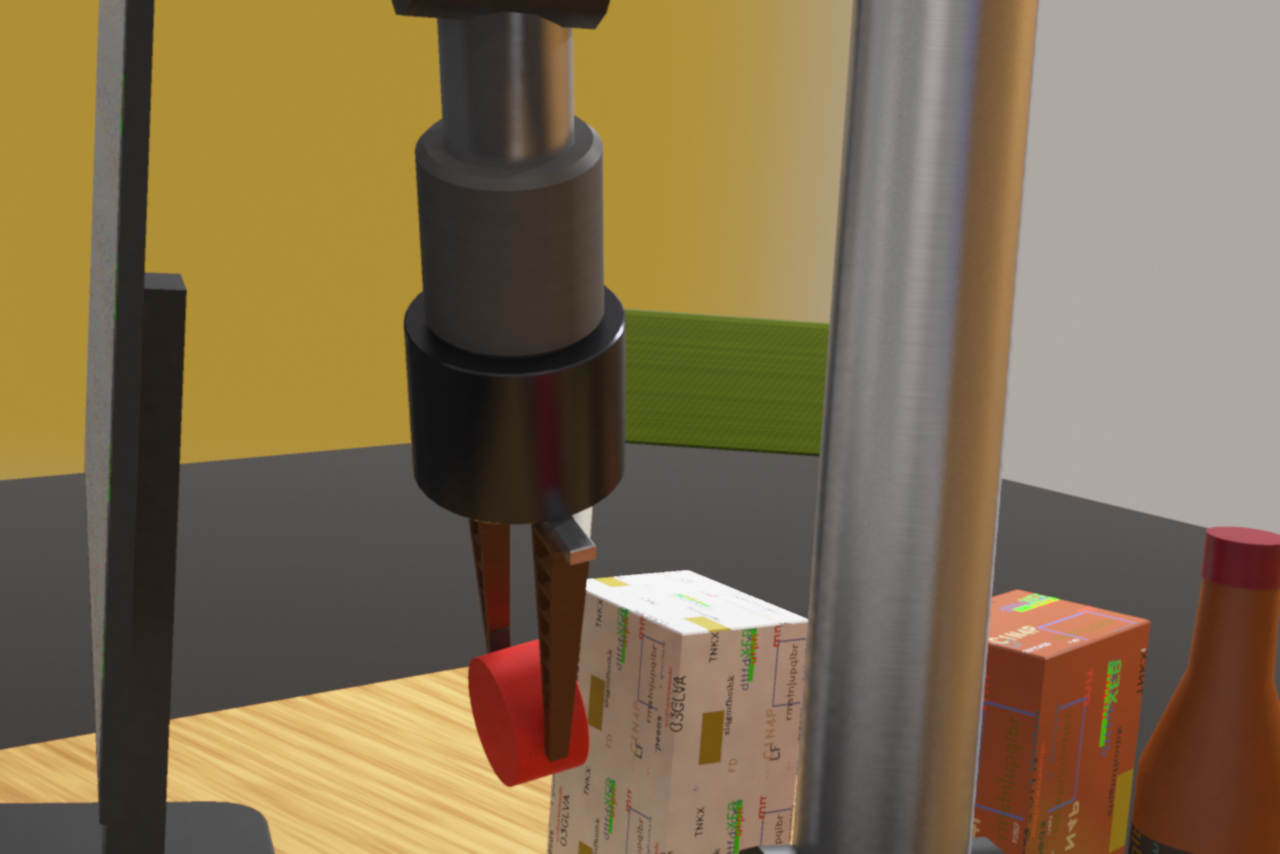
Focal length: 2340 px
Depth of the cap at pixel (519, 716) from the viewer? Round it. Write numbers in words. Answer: eighty-six centimetres
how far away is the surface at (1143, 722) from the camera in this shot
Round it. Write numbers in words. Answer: four hundred twenty-eight centimetres
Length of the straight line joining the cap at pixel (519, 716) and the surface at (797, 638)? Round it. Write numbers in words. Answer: seventeen centimetres
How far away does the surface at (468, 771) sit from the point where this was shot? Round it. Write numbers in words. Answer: one hundred twenty-six centimetres
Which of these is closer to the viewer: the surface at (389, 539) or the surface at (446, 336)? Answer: the surface at (446, 336)
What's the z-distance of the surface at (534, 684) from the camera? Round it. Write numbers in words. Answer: eighty-six centimetres
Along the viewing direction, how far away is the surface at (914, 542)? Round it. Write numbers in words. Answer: fifty-three centimetres
